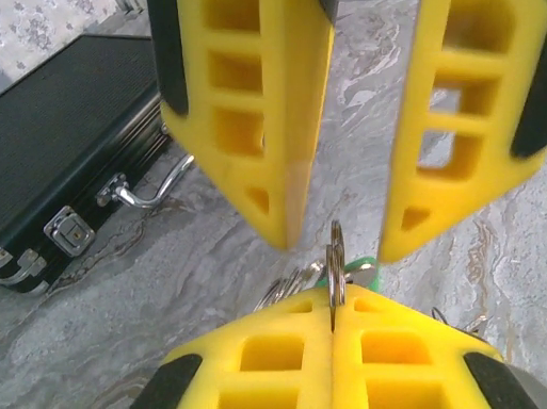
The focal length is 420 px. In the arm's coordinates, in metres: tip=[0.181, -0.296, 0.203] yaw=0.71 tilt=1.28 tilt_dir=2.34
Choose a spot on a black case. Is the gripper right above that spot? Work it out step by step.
Black case: at (78, 121)
Where the gripper would land: below the picture
Offset right in the picture ≈ -0.260 m
Offset up in the picture ≈ 0.260 m
Picture right, in the arm's axes = (cos(yaw), sin(yaw)) = (cos(0.71), sin(0.71)) = (0.758, 0.652)
Picture up, in the arm's axes = (-sin(yaw), cos(yaw)) = (-0.652, 0.758)
Move = offset right · picture right + offset up · picture up = -0.260 · (0.758, 0.652) + 0.260 · (-0.652, 0.758) = (-0.367, 0.028) m
Target = tip + move = (0.181, -0.296) + (-0.367, 0.028) = (-0.186, -0.268) m
Distance to move = √((-0.367)² + 0.028²) = 0.368 m
Lined up (within 0.02 m)? 0.368 ≥ 0.02, so no
